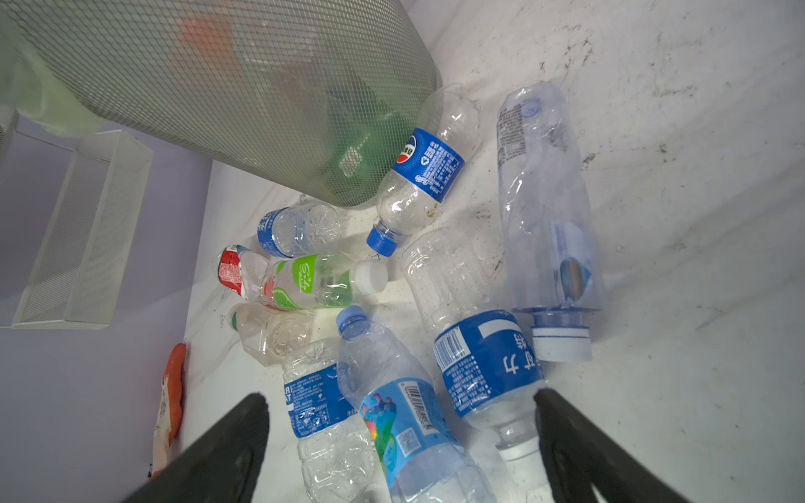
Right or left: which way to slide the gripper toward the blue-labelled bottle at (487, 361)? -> right
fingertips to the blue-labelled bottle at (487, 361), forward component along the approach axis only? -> 6.0 centimetres
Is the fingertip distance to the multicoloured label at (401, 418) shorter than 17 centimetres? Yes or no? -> yes
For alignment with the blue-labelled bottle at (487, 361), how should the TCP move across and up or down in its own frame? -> right 5.6 centimetres, down 5.0 centimetres
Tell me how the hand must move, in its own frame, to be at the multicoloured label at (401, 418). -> right 0.3 centimetres, down 9.0 centimetres, forward 5.4 centimetres
